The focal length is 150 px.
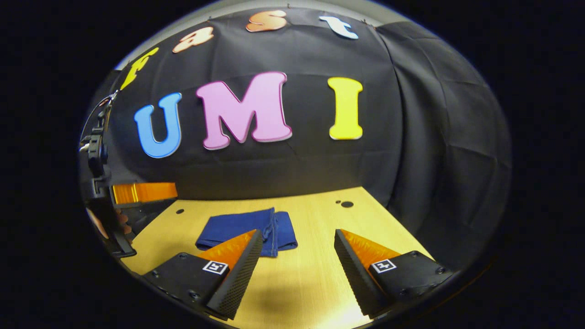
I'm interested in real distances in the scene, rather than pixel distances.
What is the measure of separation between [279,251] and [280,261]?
0.044 meters

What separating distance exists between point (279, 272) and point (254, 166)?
0.457 metres

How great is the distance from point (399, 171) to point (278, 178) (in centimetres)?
64.2

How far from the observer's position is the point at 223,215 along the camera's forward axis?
1.752 ft

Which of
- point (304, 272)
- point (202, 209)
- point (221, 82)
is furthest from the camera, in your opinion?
point (202, 209)

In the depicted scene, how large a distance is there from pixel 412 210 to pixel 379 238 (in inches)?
15.09

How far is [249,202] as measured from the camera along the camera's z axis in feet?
2.202

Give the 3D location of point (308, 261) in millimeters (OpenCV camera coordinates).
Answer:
(44, 298, 334)

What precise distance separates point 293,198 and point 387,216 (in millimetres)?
429

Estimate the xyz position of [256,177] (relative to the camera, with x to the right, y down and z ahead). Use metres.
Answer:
(-0.159, 0.047, 0.620)

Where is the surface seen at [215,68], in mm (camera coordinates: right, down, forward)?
(-314, -458, 398)

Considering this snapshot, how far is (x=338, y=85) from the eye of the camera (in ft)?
1.608

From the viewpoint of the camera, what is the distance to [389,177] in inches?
26.21

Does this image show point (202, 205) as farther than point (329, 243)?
Yes

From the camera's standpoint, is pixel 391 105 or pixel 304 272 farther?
pixel 391 105

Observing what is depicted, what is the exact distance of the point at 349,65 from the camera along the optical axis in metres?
0.452

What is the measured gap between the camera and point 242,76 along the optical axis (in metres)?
0.435

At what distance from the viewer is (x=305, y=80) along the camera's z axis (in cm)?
47.3

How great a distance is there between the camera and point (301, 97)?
0.501 m

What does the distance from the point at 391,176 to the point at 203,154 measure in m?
0.928

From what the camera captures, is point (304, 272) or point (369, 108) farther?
point (369, 108)

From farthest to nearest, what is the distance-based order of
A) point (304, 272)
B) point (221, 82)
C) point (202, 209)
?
point (202, 209), point (221, 82), point (304, 272)

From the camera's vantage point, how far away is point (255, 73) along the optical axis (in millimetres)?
436
